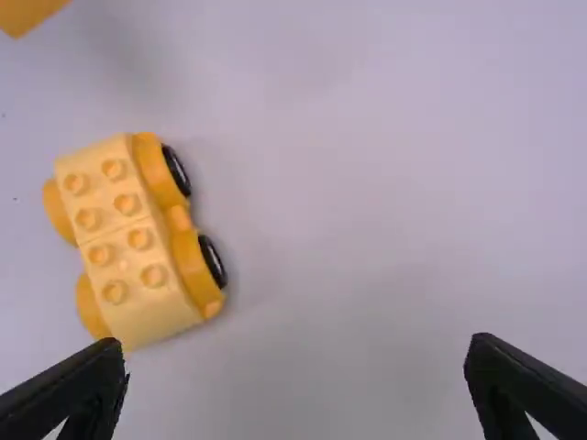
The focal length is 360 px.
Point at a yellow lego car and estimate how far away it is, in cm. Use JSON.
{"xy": [116, 194], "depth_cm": 14.8}
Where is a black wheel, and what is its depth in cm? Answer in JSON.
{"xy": [174, 164], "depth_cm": 17.0}
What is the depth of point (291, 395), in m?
0.175
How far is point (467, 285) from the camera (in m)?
0.186
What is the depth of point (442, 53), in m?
0.209
